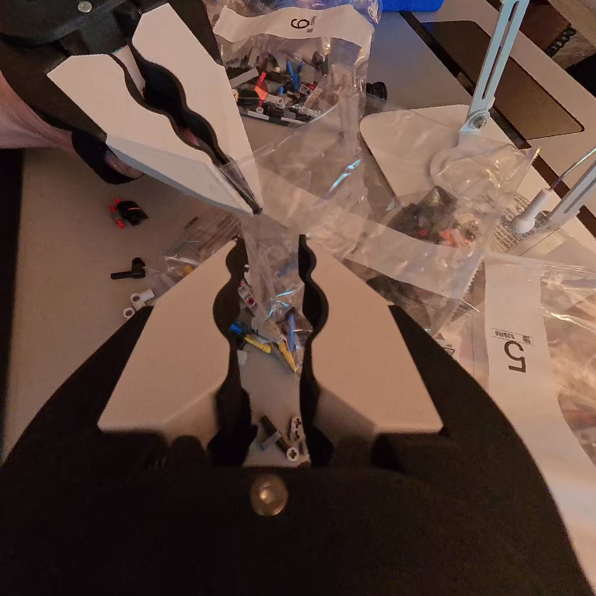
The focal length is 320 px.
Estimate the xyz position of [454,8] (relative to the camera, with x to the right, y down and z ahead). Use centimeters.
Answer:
(24.5, -46.0, 49.3)

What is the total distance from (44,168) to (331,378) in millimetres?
325

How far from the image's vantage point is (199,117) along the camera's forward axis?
0.400 ft

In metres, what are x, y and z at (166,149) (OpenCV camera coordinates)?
(-0.053, -0.059, 0.118)

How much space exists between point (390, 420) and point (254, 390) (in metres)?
0.163

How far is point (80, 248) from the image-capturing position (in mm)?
236

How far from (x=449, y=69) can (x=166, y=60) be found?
1.485ft

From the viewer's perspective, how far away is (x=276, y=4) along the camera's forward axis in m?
0.340

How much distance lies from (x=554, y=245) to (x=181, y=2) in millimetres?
307

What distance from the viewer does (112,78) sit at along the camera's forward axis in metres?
0.120

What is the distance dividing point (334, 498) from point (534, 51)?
0.667 meters

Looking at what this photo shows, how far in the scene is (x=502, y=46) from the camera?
0.278 m

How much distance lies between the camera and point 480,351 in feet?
0.745

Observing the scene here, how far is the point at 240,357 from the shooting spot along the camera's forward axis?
0.717 ft

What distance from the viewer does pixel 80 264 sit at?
0.231m

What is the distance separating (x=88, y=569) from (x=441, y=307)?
0.719 feet

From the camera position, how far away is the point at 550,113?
16.13 inches

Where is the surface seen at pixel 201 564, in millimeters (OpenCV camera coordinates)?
(-13, 35, 44)
